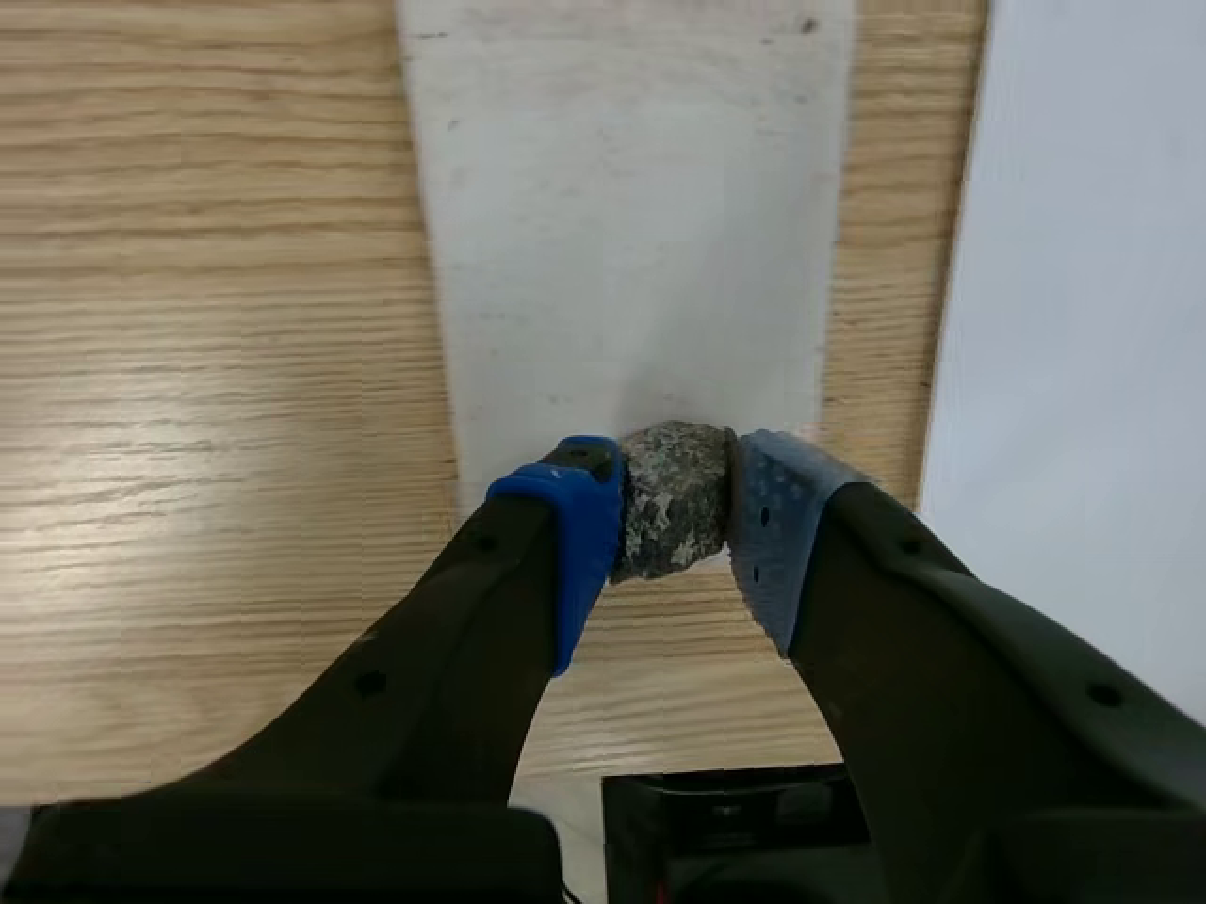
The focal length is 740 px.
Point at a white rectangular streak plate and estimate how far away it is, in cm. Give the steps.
Pixel: (622, 228)
Edges: (432, 258), (833, 258)
Size in the image = 833 - 432 = 401 px
Actual size ≈ 5.9 cm
Distance = focal length * actual size / size in the image = 740 * 5.9 / 401 = 10.9 cm
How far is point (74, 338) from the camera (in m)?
0.123
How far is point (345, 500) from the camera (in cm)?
13.9
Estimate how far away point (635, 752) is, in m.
0.173
